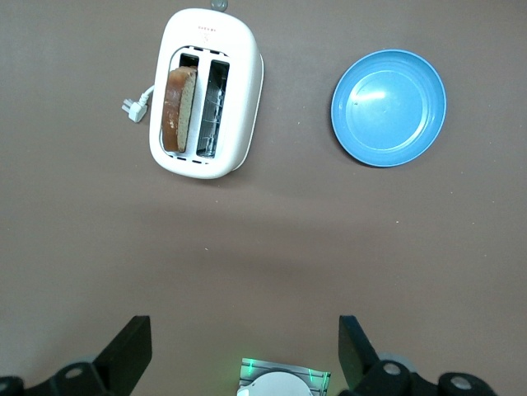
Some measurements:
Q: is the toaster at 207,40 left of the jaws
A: Yes.
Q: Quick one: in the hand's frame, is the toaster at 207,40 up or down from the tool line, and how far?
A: Up by 0.247 metres.
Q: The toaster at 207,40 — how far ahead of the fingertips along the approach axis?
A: 0.269 metres.
